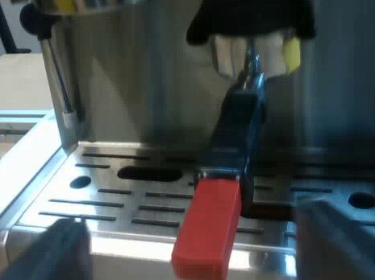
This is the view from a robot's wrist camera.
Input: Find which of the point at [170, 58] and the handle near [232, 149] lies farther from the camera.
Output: The point at [170, 58]
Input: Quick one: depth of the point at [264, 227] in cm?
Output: About 33.6 cm
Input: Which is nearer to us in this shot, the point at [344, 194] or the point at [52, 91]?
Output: The point at [344, 194]
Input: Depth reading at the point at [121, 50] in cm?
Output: About 40.1 cm
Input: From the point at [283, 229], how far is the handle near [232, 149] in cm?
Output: About 11.7 cm
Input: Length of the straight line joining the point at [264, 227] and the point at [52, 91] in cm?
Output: About 23.0 cm
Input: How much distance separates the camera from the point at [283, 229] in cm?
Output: About 33.1 cm
